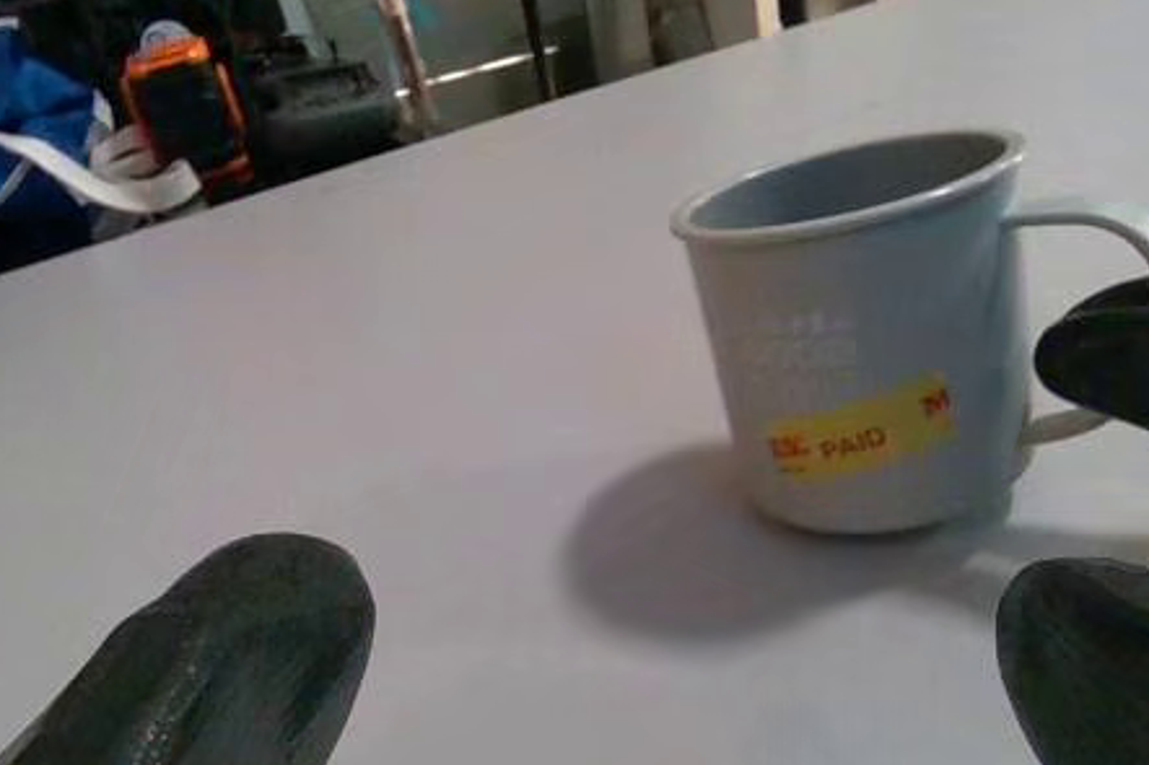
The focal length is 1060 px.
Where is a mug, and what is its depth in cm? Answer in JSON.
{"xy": [854, 270], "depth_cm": 21.8}
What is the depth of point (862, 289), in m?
0.220
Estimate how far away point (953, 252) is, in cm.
21.8
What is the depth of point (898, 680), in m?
0.222
